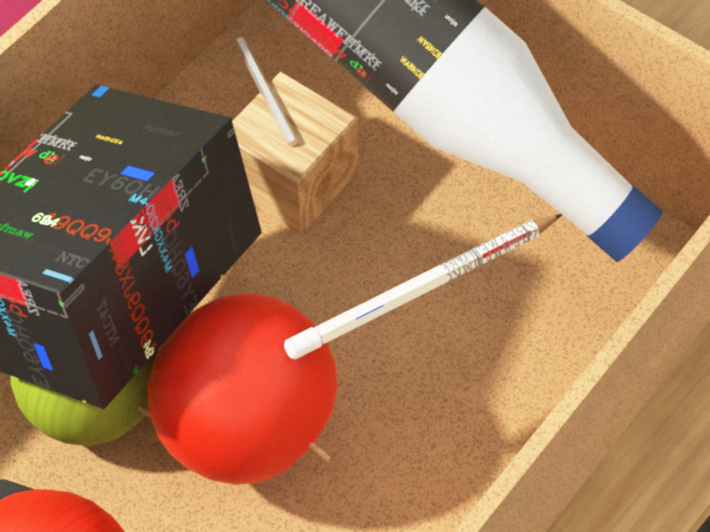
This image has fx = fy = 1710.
Question: Estimate how far from the lens the pencil at pixel 415,287 is. (in centimeters)
Answer: ~71.4 cm.

Question: please estimate depth for the block at pixel 303,165
(in centimeters)
Answer: ~79.7 cm.

Question: How far back from the lens is the bottle at pixel 478,103 (centimeters)?
Answer: ~71.2 cm.

Question: Depth of the spot at 308,452 from the viewer (centimeters)?
Answer: ~77.1 cm.

Question: I want to know how far the spot at 52,239 is from the camera. (in centimeters)
Answer: ~66.7 cm.

Question: From the viewpoint of this shot, is the spot at 186,307 under 40 cm away?
Answer: Nope.

Question: Could you estimate how far the spot at 202,68 is from the camera (centimeters)?
Answer: ~88.6 cm.

Question: What's the distance to the spot at 523,363 from the camera position (centimeters)?
Answer: ~79.5 cm.

